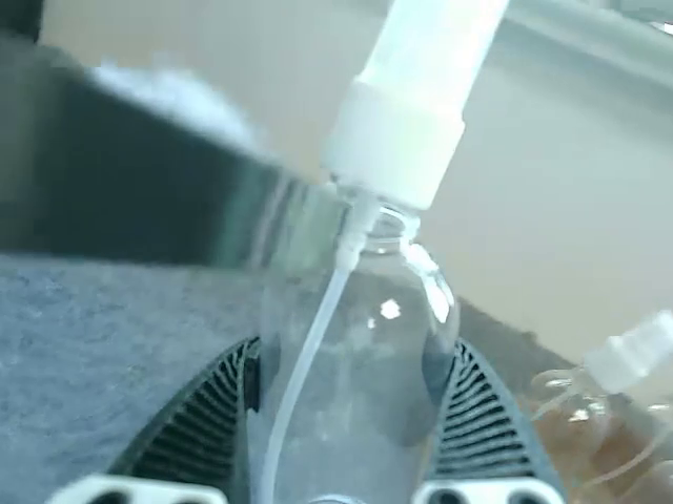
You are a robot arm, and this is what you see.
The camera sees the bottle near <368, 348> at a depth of 9.1 cm.
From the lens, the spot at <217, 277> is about 35.9 cm away.
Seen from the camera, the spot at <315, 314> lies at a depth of 9.6 cm.
